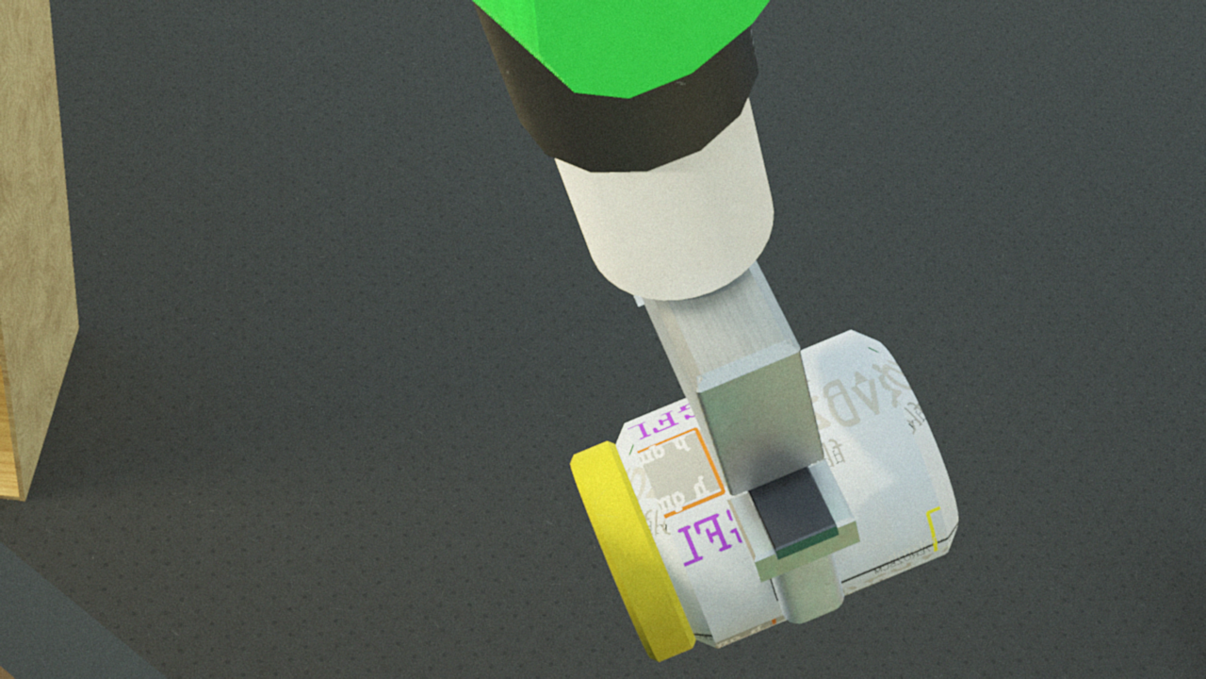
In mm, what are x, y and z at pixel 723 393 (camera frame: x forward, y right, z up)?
(414, 28, -13)

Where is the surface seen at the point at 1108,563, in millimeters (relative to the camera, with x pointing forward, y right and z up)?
(1907, 540, -239)

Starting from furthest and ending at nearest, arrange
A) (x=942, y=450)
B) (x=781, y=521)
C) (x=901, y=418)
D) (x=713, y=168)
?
(x=942, y=450)
(x=901, y=418)
(x=781, y=521)
(x=713, y=168)

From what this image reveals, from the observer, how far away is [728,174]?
39.3cm

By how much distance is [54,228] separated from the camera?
1.754 metres

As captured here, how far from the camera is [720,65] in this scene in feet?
1.187

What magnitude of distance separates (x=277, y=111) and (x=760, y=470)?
1.866 metres

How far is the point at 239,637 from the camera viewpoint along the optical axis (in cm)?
168.5

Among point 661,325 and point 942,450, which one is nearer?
point 661,325

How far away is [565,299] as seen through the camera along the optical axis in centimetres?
206.9

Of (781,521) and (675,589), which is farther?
(675,589)

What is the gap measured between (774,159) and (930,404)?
1.428ft

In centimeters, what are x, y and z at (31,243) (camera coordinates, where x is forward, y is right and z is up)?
(166.5, -53.3, 8.9)

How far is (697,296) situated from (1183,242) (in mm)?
2026

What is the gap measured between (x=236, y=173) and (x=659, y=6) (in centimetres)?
187.6

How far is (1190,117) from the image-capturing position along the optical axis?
2.508m

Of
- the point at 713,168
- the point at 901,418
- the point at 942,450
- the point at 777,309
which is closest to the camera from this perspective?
the point at 713,168

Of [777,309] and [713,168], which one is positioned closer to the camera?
[713,168]

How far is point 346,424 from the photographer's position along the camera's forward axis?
1.888 m

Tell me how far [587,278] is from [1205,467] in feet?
2.427

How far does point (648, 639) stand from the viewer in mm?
520

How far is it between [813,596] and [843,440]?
45 mm

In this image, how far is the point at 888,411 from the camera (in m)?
0.512
